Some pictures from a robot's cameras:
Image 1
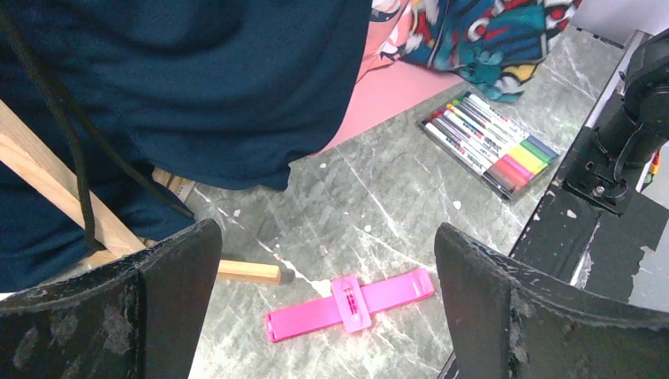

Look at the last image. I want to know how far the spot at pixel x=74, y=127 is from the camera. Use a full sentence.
From the lens, the spot at pixel x=74, y=127 is about 25.3 cm away.

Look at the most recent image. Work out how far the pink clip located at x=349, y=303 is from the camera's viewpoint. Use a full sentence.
Seen from the camera, the pink clip located at x=349, y=303 lies at a depth of 35.4 cm.

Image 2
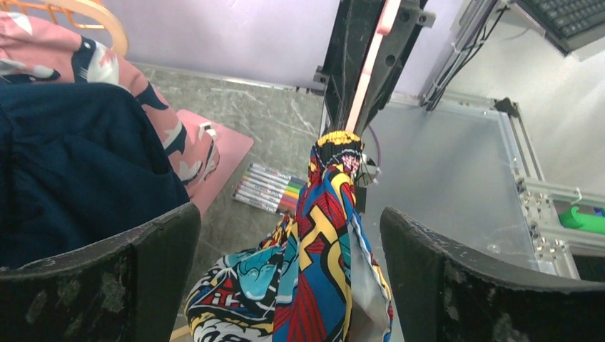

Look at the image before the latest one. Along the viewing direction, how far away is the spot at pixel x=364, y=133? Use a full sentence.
In camera coordinates, the spot at pixel x=364, y=133 has a depth of 48.1 cm.

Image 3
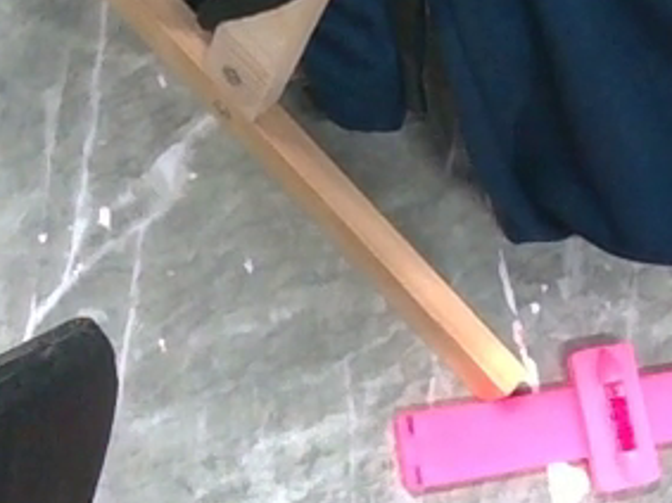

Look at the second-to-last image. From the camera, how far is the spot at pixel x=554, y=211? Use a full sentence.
The spot at pixel x=554, y=211 appears at a camera distance of 73.1 cm.

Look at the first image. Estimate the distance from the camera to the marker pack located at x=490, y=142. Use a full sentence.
Seen from the camera, the marker pack located at x=490, y=142 lies at a depth of 46.2 cm.

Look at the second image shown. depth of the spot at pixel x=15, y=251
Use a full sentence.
Measured from the camera, the spot at pixel x=15, y=251 is 27.9 cm away.

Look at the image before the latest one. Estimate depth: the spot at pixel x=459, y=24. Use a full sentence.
From the look of it, the spot at pixel x=459, y=24 is 71.1 cm from the camera.

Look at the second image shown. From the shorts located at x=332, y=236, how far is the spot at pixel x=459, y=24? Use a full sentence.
A straight line from the shorts located at x=332, y=236 to the spot at pixel x=459, y=24 would be 75.2 cm long.

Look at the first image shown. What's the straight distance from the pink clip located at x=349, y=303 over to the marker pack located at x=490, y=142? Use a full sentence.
The pink clip located at x=349, y=303 and the marker pack located at x=490, y=142 are 26.4 cm apart.

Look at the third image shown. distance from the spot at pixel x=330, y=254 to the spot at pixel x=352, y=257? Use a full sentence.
A straight line from the spot at pixel x=330, y=254 to the spot at pixel x=352, y=257 would be 1.0 cm long.

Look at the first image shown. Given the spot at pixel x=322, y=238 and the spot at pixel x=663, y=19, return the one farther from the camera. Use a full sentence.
Between the spot at pixel x=663, y=19 and the spot at pixel x=322, y=238, the one that lies farther from the camera is the spot at pixel x=663, y=19.

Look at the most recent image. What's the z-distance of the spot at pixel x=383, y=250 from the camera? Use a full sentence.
From where the picture was taken, the spot at pixel x=383, y=250 is about 34.0 cm away.

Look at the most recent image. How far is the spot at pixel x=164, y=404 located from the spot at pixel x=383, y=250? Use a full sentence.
distance from the spot at pixel x=164, y=404 to the spot at pixel x=383, y=250 is roughly 8.5 cm

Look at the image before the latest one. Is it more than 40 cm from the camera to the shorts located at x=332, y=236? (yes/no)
No.

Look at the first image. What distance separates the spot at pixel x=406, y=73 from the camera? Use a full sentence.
The camera sees the spot at pixel x=406, y=73 at a depth of 54.3 cm.

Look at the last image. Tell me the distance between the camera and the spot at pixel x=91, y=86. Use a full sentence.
The estimated depth of the spot at pixel x=91, y=86 from the camera is 35.3 cm.

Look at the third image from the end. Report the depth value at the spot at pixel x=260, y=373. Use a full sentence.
The image puts the spot at pixel x=260, y=373 at a depth of 33.3 cm.

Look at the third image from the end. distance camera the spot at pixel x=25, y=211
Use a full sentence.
From the look of it, the spot at pixel x=25, y=211 is 29.9 cm from the camera.

